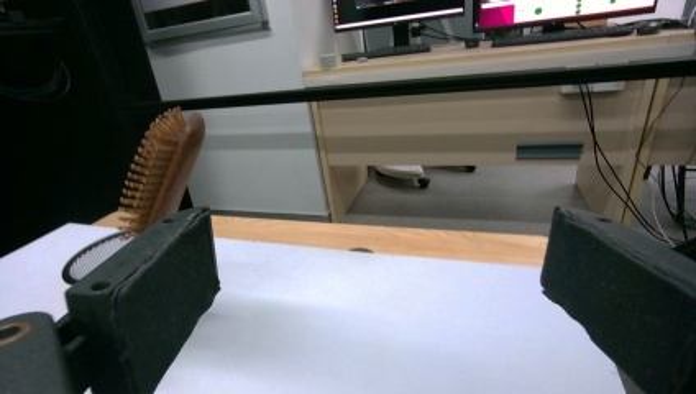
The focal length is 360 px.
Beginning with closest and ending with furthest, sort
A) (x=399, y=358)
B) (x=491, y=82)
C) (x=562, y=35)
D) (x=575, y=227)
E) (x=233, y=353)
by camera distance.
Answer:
(x=575, y=227)
(x=399, y=358)
(x=233, y=353)
(x=491, y=82)
(x=562, y=35)

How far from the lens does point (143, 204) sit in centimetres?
28.7

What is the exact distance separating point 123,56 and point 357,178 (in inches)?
47.59

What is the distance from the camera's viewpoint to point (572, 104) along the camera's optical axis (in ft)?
3.944

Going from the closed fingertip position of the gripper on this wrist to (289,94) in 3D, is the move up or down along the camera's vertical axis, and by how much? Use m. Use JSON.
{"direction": "up", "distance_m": 0.341}

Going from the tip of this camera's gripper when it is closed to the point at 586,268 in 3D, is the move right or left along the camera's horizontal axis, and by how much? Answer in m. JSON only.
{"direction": "right", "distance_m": 0.046}

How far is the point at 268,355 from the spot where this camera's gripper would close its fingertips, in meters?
0.262

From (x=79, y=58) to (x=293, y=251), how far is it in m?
1.426

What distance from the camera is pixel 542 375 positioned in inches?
10.61

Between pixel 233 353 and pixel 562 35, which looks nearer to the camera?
pixel 233 353

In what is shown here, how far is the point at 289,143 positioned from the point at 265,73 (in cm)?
31.2

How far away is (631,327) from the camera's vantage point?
0.070m

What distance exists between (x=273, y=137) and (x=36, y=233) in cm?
96.7

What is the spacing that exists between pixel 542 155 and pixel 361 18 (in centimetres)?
99.1

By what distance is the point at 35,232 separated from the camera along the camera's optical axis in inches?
52.12

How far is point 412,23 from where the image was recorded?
1767mm

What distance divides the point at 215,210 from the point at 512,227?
147.7cm

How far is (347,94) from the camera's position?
1.105 metres

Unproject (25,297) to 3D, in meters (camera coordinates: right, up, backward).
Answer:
(-0.409, -0.130, -0.451)

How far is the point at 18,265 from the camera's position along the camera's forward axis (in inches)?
20.97

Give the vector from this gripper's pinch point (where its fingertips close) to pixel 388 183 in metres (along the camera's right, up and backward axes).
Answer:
(0.236, 0.085, -2.005)

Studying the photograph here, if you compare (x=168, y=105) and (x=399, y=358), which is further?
(x=168, y=105)

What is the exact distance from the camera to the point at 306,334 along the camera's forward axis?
33.9 cm

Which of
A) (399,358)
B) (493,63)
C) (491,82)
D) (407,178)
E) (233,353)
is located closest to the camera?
(399,358)

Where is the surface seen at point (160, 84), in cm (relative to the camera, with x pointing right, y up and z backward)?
(-86.6, 51.9, -164.5)

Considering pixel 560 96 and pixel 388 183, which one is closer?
pixel 560 96

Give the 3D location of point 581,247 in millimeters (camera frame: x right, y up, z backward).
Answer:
(54, -12, -81)
